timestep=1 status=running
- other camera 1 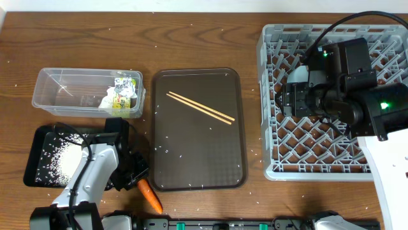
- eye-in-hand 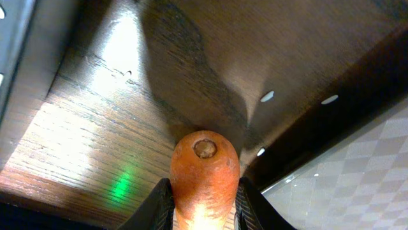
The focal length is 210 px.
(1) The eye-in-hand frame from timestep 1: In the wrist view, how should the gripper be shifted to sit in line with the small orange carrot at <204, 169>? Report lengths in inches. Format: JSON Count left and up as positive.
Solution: {"left_in": 0.0, "up_in": 0.8}
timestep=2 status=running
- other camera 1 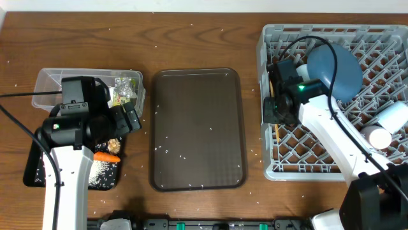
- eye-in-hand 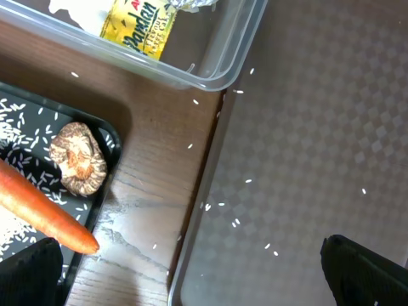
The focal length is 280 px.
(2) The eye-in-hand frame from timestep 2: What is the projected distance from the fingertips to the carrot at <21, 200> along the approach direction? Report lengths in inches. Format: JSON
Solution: {"result_in": 3.9}
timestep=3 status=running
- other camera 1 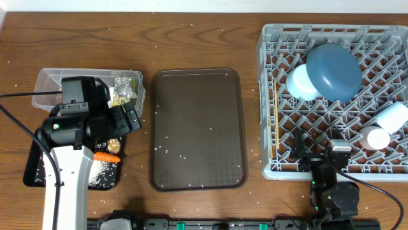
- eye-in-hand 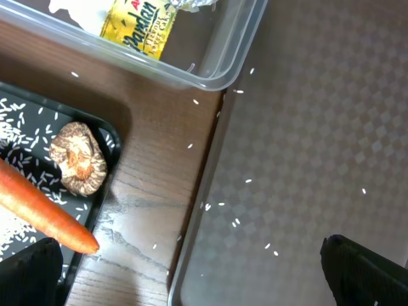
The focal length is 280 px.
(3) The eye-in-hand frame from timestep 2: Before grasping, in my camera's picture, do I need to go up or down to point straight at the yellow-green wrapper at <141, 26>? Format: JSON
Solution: {"result": "up"}
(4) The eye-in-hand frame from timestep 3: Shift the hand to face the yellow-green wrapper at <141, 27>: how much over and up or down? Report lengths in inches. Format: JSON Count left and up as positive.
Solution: {"left_in": 1.7, "up_in": 2.6}
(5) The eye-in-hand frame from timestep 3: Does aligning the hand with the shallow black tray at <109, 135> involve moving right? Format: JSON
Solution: {"result": false}
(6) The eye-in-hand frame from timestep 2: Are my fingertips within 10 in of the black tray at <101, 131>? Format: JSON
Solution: {"result": true}
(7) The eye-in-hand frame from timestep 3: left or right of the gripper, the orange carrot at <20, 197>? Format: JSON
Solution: {"result": "left"}
